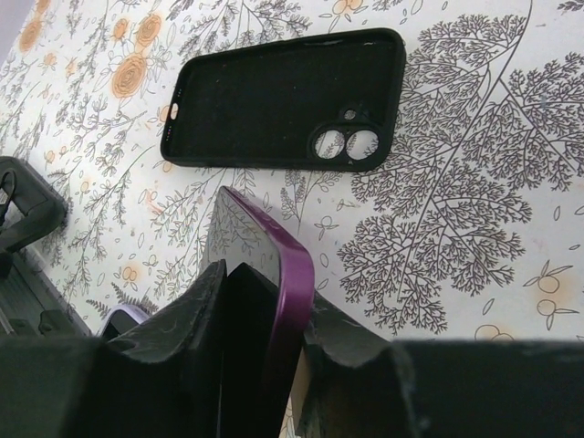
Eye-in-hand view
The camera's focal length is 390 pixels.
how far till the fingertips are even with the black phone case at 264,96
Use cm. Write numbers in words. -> Thirteen centimetres.
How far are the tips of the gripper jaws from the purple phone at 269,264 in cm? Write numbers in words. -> Five centimetres.
